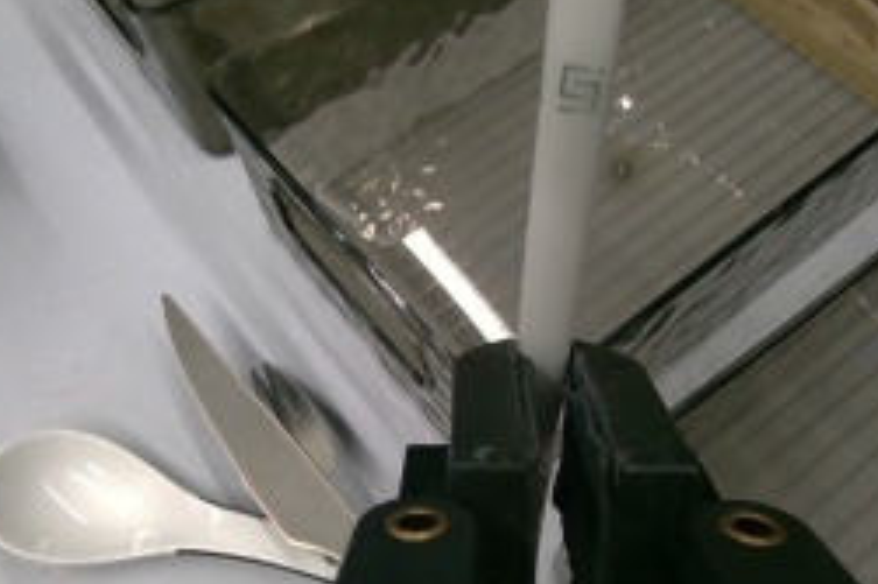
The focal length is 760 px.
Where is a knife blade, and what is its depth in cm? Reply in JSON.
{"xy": [302, 505], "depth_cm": 23.3}
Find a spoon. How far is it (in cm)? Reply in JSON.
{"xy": [75, 501], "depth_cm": 25.8}
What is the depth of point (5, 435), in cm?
27.0
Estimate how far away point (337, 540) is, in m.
0.230
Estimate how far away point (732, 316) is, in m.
0.283
